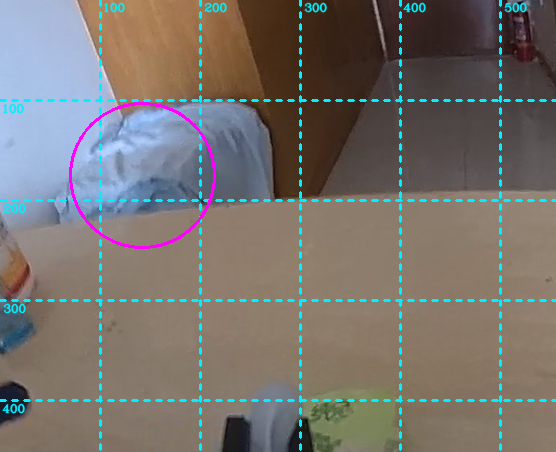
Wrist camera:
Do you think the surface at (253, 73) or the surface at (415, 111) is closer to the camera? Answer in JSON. {"result": "surface at (253, 73)"}
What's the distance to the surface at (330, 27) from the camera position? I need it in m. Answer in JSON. {"result_m": 2.4}
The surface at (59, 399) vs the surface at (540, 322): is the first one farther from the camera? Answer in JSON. {"result": true}
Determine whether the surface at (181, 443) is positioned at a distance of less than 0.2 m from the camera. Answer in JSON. {"result": false}
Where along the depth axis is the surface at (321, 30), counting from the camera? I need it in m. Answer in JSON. {"result_m": 2.3}
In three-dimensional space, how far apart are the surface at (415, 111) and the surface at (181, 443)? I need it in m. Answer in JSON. {"result_m": 2.7}
